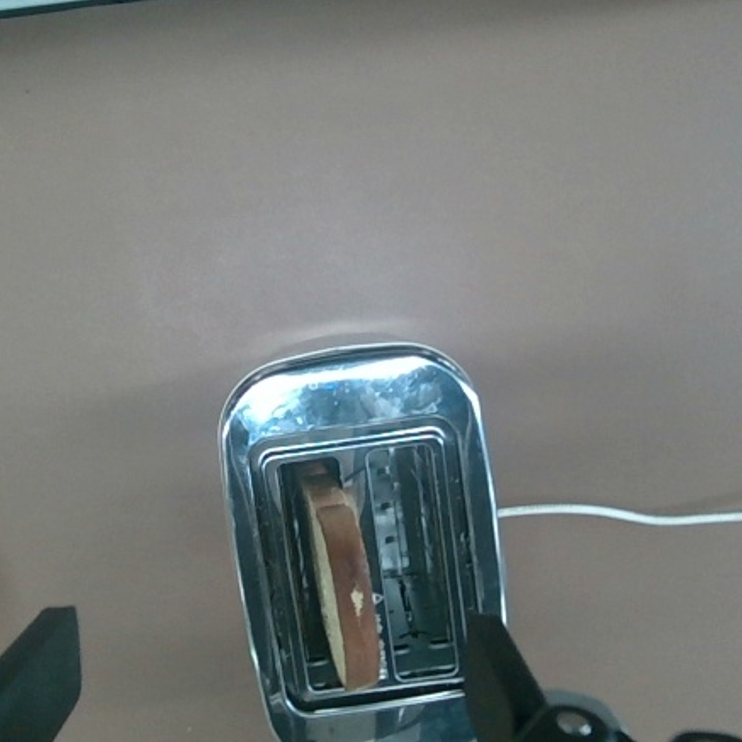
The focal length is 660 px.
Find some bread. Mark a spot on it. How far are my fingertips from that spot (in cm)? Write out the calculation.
Where the fingertips would meet: at (280, 627), depth: about 16.4 cm
Bread: at (343, 579), depth: about 32.5 cm
Ahead = object depth - fingertip depth = 32.5 - 16.4 = 16.1 cm
Right of the fingertips: about 2.1 cm
Down from the fingertips: about 3.5 cm
Total distance = sqrt(ahead^2 + right^2 + down^2) = sqrt(16.1^2 + 2.1^2 + 3.5^2) = 16.6 cm
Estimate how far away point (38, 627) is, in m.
0.137
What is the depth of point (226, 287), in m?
0.542
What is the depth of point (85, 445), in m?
0.554
